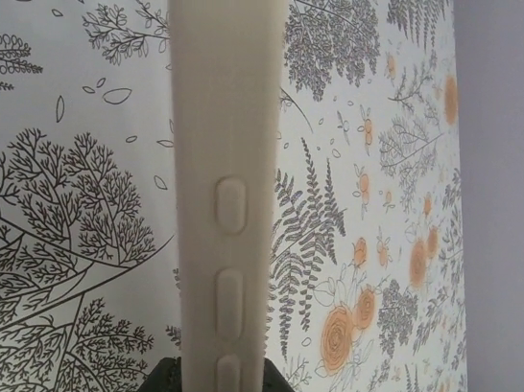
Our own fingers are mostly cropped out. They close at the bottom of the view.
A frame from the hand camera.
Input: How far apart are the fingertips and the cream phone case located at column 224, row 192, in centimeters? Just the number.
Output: 6.0
